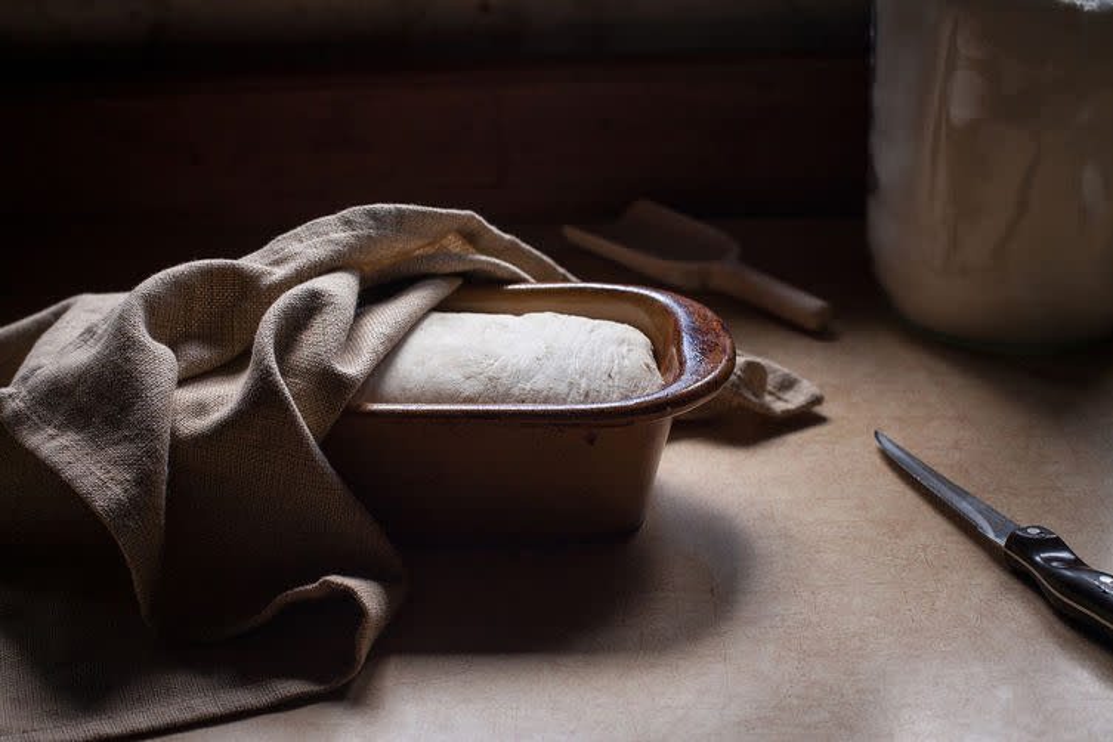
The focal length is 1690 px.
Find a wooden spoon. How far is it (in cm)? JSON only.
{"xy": [696, 260], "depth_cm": 108.9}
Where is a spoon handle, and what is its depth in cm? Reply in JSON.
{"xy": [769, 294], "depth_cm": 104.6}
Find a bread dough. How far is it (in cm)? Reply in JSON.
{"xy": [513, 362], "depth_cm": 80.7}
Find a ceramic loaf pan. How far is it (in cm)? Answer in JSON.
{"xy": [532, 441], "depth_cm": 77.1}
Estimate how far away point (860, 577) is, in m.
0.80
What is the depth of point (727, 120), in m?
1.16
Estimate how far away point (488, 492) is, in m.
0.80
